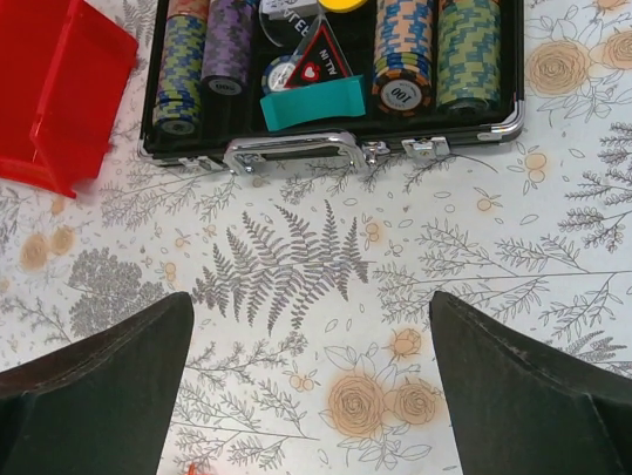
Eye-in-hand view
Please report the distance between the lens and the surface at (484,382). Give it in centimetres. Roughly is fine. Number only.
10
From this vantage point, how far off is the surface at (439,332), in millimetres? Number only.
140
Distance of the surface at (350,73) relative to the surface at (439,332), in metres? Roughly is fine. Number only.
0.25
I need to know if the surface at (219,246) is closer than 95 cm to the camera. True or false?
true
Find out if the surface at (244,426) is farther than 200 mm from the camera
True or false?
true
